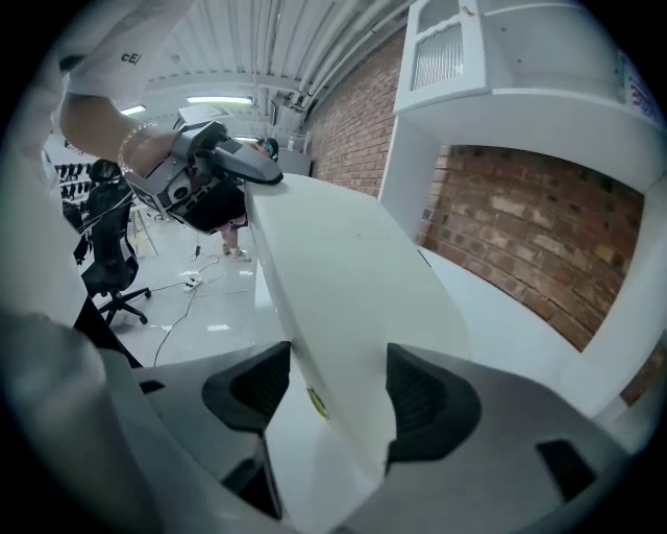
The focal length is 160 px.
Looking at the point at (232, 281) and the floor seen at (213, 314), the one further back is the point at (232, 281).
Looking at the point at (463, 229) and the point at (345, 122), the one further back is the point at (345, 122).
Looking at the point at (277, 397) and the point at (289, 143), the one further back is the point at (289, 143).
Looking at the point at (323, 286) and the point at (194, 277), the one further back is the point at (194, 277).
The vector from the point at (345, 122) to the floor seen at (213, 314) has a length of 2.11 m.
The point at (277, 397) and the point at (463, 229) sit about 0.68 m from each other.
